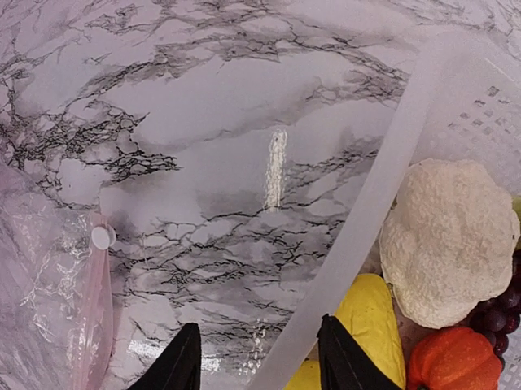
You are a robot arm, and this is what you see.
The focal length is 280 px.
If the cauliflower switched sides relative to the gripper, would it end up on the camera's left?
Answer:
Yes
To centre the white basket located at <458, 111> by trimming the frame, which side should I trim, left or right?
Answer:
Left
If you ran np.fliplr on the photo, which side would the cauliflower appear on, left or right?
Answer:
Left
